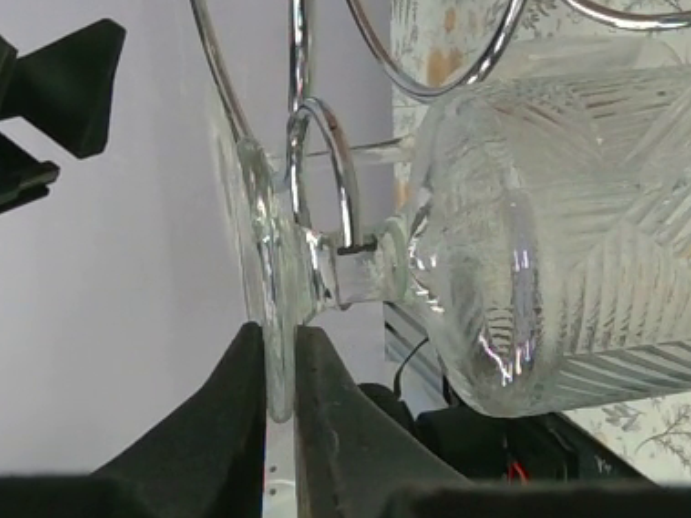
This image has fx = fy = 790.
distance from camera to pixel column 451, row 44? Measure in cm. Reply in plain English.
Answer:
Seen from the camera, pixel column 451, row 44 lies at a depth of 66.6 cm.
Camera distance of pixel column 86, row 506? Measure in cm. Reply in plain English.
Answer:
The camera sees pixel column 86, row 506 at a depth of 3.3 cm.
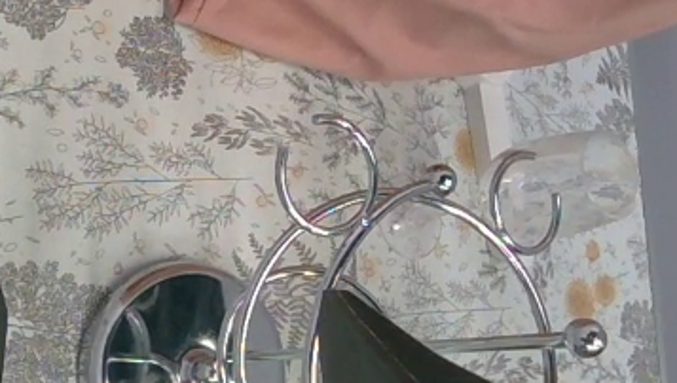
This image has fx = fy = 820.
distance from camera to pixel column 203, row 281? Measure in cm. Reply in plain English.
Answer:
Seen from the camera, pixel column 203, row 281 lies at a depth of 53.8 cm.
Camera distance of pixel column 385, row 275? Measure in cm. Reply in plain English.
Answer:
The camera sees pixel column 385, row 275 at a depth of 66.5 cm.
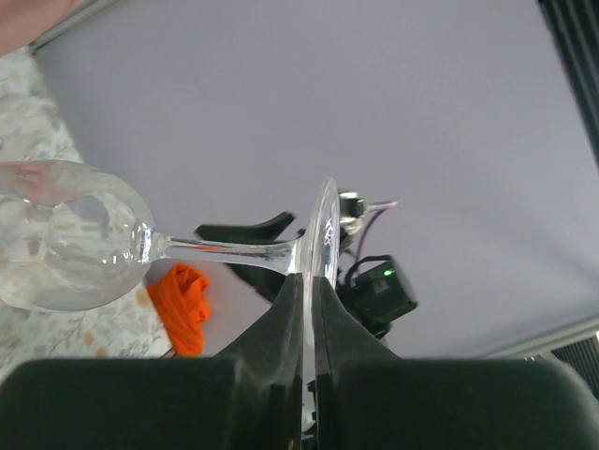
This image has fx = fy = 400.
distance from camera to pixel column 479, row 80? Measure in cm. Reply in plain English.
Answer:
Seen from the camera, pixel column 479, row 80 lies at a depth of 77.8 cm.
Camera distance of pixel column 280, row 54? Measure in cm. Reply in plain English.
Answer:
The camera sees pixel column 280, row 54 at a depth of 84.0 cm.
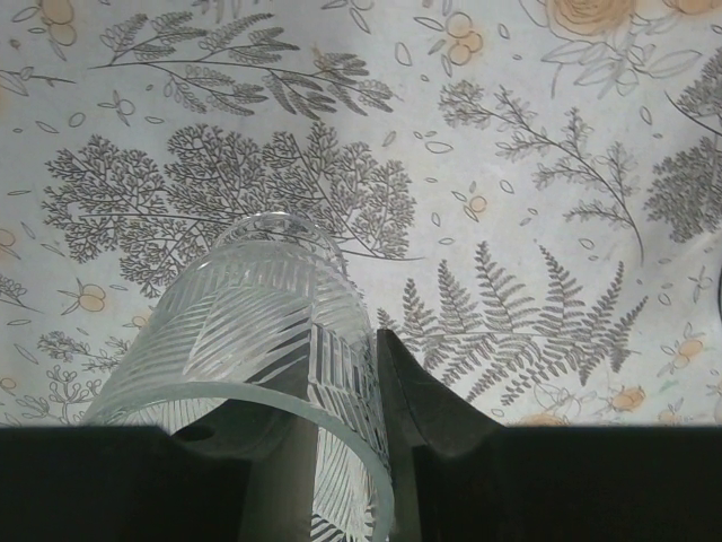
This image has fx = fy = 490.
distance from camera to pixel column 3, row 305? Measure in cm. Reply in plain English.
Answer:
Seen from the camera, pixel column 3, row 305 lies at a depth of 22.0 cm.
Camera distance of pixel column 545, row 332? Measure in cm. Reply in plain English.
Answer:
The camera sees pixel column 545, row 332 at a depth of 25.2 cm.
